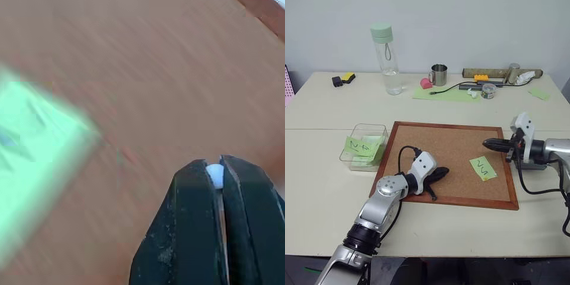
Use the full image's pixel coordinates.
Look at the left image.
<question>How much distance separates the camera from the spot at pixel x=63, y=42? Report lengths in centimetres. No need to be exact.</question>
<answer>21</answer>
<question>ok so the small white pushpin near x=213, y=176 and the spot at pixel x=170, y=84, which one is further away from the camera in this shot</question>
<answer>spot at pixel x=170, y=84</answer>
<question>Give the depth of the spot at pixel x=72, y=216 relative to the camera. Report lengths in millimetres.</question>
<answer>170</answer>
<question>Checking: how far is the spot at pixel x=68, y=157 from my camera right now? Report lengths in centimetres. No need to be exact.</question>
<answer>18</answer>
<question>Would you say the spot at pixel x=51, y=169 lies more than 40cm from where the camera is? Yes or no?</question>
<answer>No</answer>
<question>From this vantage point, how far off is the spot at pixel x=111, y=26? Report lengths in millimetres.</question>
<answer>219</answer>
